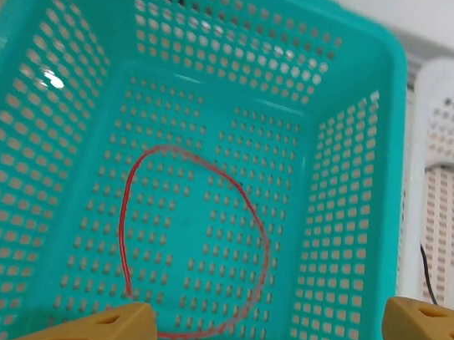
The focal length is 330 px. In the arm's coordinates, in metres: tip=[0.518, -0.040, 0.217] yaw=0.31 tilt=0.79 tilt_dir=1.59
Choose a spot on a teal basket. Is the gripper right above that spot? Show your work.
Teal basket: at (355, 205)
Where the gripper would land: (200, 300)
Error right in the image ≈ 0.103 m
Error up in the image ≈ 0.070 m
Image right, in the arm's axes = (cos(yaw), sin(yaw)) = (cos(0.31), sin(0.31)) = (0.952, 0.305)
Image up, in the arm's axes = (-sin(yaw), cos(yaw)) = (-0.305, 0.952)
Move = error right * image right + error up * image up = 0.103 * (0.952, 0.305) + 0.070 * (-0.305, 0.952) = (0.077, 0.098) m
Target = tip + move = (0.518, -0.040) + (0.077, 0.098) = (0.595, 0.058) m
Length of the move = sqrt(0.077^2 + 0.098^2) = 0.125 m
Lined up (within 0.02 m)? 0.125 >= 0.02, so no
